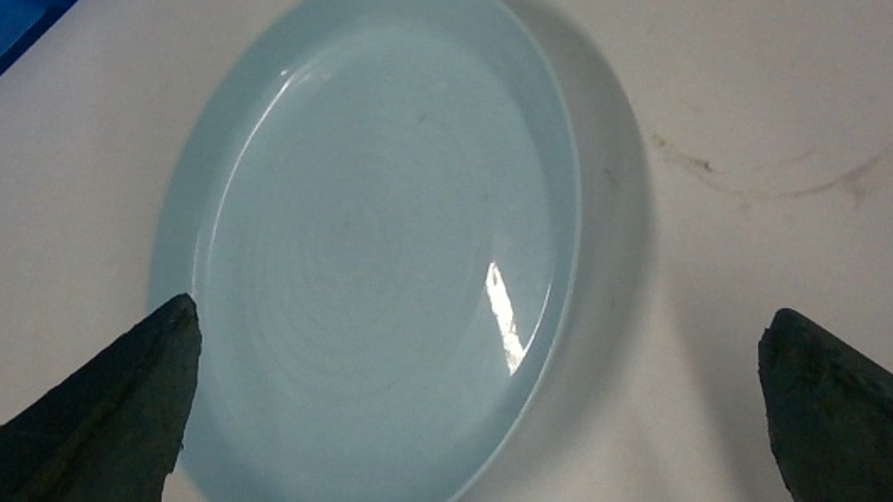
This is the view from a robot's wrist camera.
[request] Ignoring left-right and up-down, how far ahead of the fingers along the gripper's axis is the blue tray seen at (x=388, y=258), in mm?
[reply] About 102mm, forward only.
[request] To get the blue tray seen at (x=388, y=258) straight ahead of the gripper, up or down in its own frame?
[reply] It's down in the gripper's frame.
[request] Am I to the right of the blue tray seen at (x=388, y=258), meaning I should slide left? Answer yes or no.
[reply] Yes.
